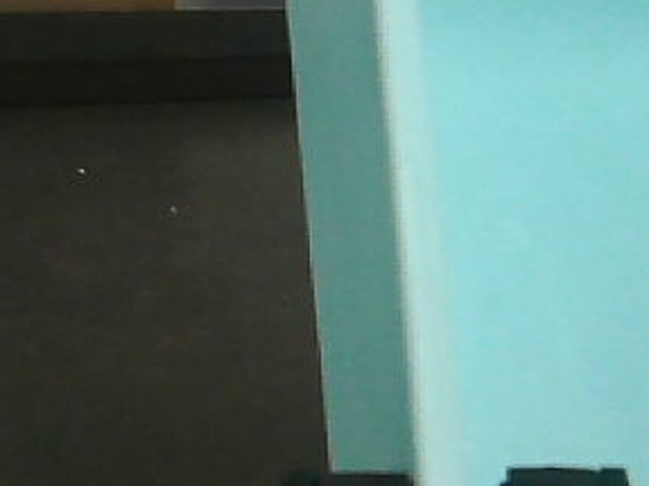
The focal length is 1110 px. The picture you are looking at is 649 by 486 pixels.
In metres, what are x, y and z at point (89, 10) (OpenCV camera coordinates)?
(-0.152, -0.152, 0.751)

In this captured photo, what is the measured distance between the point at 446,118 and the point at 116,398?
17.74 inches

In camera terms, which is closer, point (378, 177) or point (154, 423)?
point (378, 177)

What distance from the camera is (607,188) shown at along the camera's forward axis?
221mm

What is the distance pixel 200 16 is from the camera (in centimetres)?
78.4

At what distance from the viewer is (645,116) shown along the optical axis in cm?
22.8

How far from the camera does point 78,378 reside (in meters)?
0.65

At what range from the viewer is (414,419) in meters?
0.11

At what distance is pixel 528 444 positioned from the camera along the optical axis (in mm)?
200

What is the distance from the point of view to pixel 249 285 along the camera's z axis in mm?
719

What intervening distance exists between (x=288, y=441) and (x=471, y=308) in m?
0.43

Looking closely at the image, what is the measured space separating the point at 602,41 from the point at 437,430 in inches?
6.06

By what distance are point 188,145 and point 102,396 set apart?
22.4cm

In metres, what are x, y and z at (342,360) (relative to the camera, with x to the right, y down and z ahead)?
(0.003, 0.018, 0.172)

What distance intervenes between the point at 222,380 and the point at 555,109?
1.493 ft

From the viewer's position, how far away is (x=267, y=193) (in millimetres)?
792

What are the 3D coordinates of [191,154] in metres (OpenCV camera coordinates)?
(-0.093, -0.062, 0.802)

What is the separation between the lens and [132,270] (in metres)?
0.72

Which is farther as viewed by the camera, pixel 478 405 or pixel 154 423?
pixel 154 423

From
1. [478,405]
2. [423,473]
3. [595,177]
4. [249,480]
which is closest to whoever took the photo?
[423,473]

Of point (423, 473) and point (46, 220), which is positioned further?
point (46, 220)

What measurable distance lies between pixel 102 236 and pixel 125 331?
8.7 centimetres

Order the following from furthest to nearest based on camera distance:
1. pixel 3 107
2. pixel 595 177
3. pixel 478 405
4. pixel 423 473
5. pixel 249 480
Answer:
pixel 3 107 > pixel 249 480 > pixel 595 177 > pixel 478 405 > pixel 423 473
